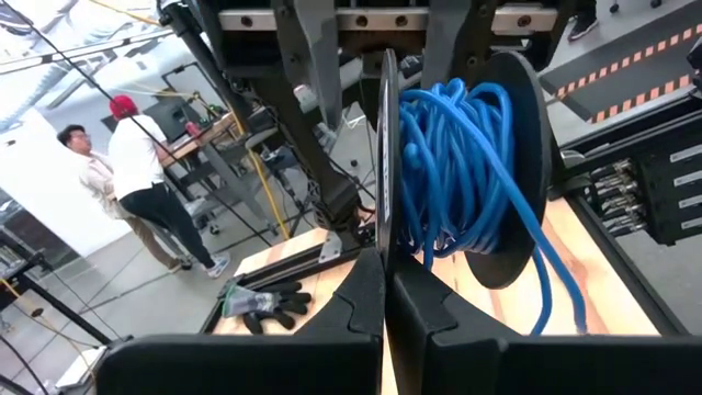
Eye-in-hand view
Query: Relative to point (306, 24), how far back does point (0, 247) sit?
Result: 1.969 m
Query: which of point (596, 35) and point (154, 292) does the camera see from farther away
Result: Point (154, 292)
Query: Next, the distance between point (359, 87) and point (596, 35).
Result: 2.932 m
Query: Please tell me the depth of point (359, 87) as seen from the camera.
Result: 0.936 m
